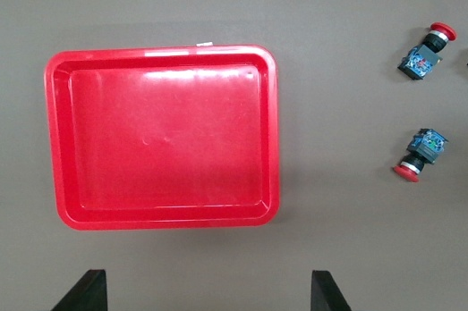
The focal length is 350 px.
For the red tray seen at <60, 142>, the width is 13.0 inches.
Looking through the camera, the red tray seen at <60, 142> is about 19.8 inches away.
